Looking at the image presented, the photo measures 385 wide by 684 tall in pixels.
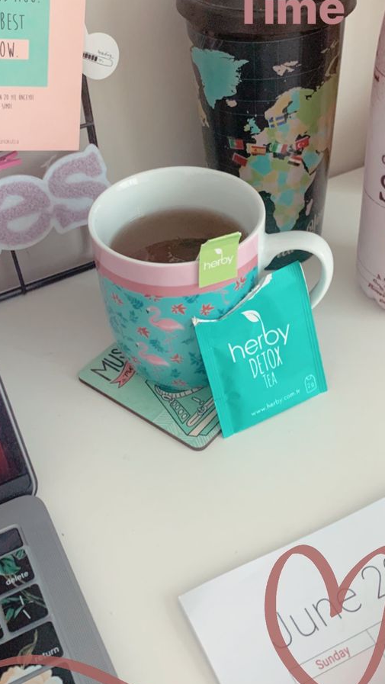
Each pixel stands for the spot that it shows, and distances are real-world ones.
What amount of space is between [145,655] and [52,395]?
0.19 metres

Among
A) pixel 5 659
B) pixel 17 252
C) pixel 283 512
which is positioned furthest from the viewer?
pixel 17 252

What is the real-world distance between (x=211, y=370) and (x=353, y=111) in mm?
326

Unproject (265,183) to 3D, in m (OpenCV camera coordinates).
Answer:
(0.05, -0.12, 0.54)

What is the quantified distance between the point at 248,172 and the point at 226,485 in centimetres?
23

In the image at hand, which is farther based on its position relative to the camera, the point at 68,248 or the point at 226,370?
the point at 68,248

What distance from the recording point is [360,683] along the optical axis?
1.17 ft

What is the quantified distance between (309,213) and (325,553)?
0.88 feet

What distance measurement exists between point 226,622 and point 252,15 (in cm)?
35

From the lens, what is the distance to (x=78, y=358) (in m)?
0.53

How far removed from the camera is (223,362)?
0.46 meters

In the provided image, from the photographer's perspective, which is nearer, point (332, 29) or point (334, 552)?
point (334, 552)

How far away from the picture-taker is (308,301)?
48 cm

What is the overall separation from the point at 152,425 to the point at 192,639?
0.14 metres

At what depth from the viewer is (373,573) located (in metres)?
0.40

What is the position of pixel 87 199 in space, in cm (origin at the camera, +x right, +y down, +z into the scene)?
(-8, -11, 56)

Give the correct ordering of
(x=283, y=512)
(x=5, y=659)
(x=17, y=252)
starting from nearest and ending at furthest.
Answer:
(x=5, y=659) → (x=283, y=512) → (x=17, y=252)

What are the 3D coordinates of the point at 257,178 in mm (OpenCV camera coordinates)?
(47, -118, 539)

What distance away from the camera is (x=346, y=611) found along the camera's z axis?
38 cm

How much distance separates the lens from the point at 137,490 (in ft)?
1.46

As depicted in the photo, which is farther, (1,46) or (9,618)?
(1,46)

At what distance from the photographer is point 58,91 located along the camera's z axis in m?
0.49

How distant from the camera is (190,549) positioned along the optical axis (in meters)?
0.42
